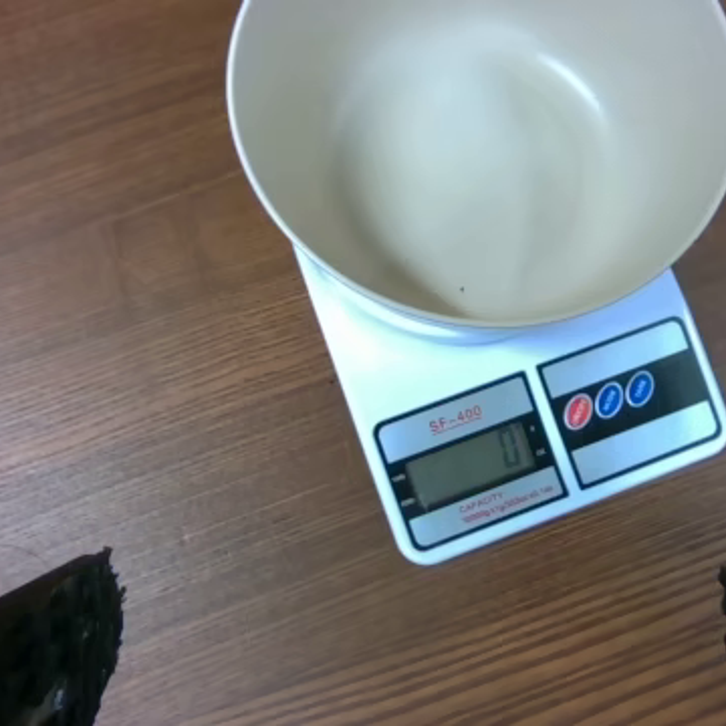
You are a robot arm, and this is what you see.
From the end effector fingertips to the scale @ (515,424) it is 18.1 cm.
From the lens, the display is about 27.1 cm away.
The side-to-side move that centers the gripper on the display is 1.9 cm right.
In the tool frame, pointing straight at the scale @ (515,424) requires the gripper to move down.
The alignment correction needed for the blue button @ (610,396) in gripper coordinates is 7.3 cm right and 6.2 cm down.
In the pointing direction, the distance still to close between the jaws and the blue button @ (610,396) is 17.2 cm.
